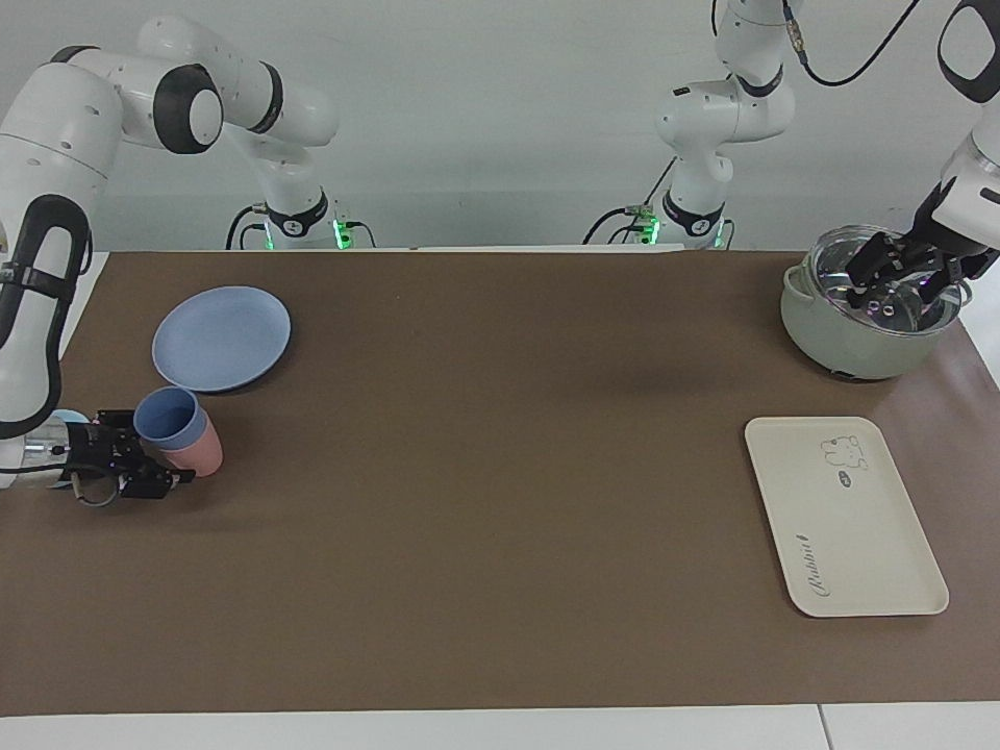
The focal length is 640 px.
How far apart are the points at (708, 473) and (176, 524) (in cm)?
78.8
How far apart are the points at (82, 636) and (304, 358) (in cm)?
49.7
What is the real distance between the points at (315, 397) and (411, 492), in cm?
24.0
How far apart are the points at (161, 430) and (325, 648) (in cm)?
40.1
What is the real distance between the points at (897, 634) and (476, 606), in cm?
55.7
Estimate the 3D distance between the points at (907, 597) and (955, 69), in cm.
66.6
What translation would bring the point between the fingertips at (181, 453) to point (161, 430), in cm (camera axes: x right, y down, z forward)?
-3.2, -3.3, 0.5
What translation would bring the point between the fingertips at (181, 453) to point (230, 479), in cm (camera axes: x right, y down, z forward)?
6.3, 4.1, 2.1
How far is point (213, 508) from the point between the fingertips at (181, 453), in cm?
9.3
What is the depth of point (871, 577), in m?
0.88
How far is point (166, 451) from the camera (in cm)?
86.3
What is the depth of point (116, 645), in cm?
82.1
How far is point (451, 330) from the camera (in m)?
1.14
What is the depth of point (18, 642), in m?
0.82
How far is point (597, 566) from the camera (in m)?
0.89
